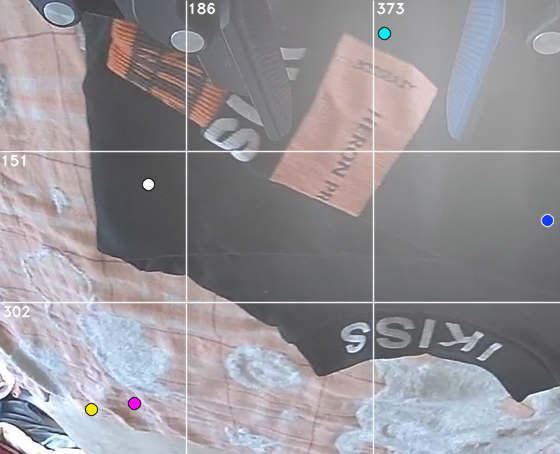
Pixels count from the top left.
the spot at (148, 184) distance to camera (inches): 8.4
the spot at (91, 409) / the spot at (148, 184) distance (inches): 17.7
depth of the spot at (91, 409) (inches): 20.8
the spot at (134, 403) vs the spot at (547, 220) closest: spot at (547, 220)
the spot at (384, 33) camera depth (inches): 5.6
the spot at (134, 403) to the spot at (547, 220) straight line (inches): 17.8
